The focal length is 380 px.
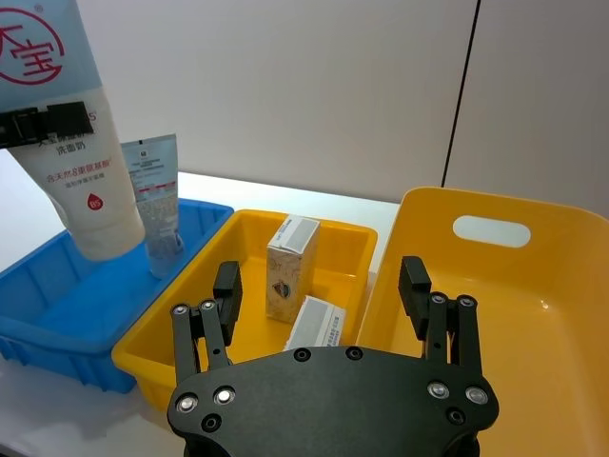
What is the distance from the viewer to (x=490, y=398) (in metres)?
0.11

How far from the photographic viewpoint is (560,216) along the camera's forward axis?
0.38 metres

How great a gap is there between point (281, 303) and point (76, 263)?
253 mm

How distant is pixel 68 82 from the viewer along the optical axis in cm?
22.4

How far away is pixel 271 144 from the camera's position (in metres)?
0.60

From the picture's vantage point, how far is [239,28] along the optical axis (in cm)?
51.4

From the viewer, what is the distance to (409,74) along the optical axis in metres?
0.48

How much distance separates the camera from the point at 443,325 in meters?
0.14

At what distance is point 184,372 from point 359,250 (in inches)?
12.45

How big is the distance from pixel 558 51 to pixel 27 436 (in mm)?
642

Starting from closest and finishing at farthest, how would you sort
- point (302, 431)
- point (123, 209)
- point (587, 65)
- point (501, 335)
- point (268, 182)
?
point (302, 431)
point (123, 209)
point (501, 335)
point (587, 65)
point (268, 182)

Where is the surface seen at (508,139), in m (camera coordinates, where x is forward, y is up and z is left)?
(0.484, 0.114, -0.264)

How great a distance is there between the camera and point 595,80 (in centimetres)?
42.1

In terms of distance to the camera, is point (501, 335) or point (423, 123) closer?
point (501, 335)

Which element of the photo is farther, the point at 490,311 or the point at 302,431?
the point at 490,311

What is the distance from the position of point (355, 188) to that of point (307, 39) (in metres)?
0.23

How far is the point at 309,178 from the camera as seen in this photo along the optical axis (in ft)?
2.02

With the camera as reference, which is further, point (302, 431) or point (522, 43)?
point (522, 43)

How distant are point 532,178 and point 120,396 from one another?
548 mm

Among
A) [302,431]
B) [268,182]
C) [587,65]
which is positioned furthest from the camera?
[268,182]

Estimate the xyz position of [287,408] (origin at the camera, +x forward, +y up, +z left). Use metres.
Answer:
(0.106, -0.052, 0.005)

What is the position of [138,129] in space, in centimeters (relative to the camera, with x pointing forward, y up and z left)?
(66.9, 17.6, 30.2)

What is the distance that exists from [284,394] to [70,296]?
41.2cm
